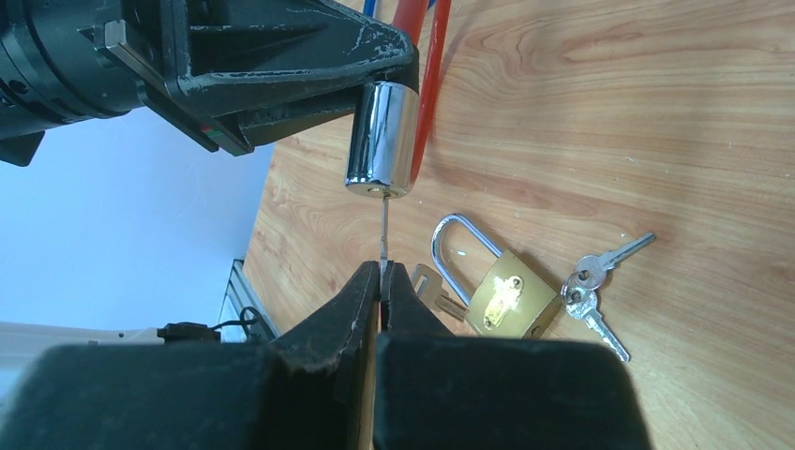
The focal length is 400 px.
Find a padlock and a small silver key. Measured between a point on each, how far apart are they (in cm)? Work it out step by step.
Padlock: pixel (515, 305), depth ≈ 23.4 cm
Small silver key: pixel (594, 264), depth ≈ 21.4 cm
Difference across the image ≈ 4.5 cm
Depth difference = 23.4 − 21.4 = 2.0 cm
Straight-line distance = √(difference across the image² + depth difference²) = √(4.5² + 2.0²) = 4.9 cm
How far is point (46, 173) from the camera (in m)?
0.604
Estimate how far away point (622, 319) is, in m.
0.200
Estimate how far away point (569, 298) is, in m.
0.221
